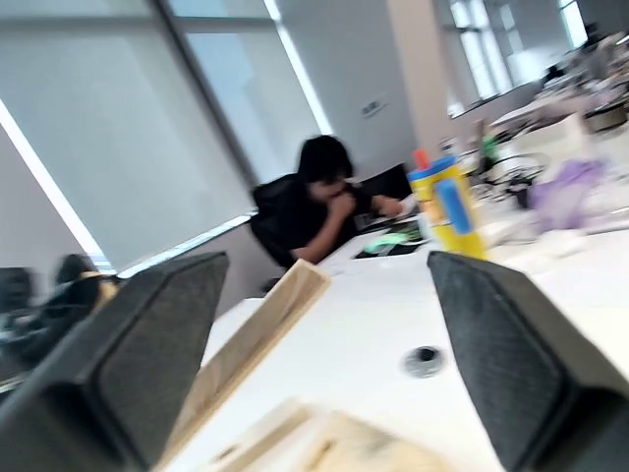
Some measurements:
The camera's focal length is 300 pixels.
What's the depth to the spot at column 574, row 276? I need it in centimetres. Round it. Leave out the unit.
42
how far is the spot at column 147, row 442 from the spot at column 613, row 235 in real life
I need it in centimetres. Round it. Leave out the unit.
64
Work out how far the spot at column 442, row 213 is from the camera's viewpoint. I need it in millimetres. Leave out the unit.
529
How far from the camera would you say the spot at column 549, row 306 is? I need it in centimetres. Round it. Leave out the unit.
6
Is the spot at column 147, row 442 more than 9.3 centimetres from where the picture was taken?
no
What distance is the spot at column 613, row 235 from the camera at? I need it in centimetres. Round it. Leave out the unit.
46
